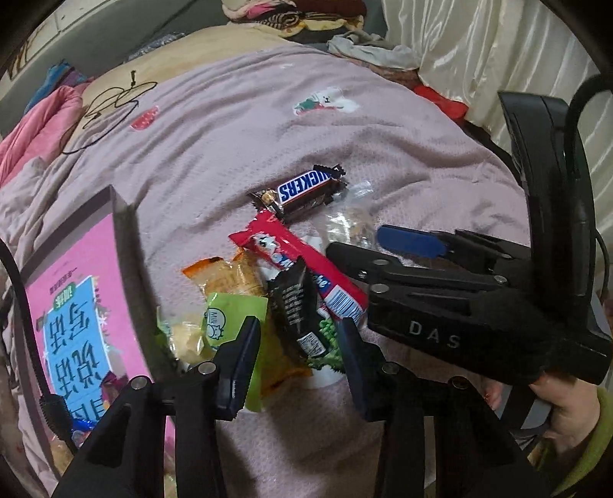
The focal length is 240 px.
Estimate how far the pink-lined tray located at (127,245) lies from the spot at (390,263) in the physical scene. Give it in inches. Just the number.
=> 8.2
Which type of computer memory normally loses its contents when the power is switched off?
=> RAM (random-access memory)
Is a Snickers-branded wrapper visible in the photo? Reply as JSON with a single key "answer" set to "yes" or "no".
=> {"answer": "yes"}
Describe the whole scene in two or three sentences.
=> Several wrapped snacks lie in a small pile on a pale purplish cloth, with a pink and blue printed box to the left. Two black jaws reach in from the bottom, and a hand on the right is by another black device marked "DAS". Folded fabrics and a pale curtain are in the background.
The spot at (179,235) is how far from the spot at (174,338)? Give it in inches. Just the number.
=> 3.7
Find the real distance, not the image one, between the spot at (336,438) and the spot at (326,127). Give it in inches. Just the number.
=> 11.2
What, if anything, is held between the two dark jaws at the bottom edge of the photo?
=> Nothing, the jaws are open
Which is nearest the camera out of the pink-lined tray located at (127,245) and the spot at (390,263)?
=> spot at (390,263)
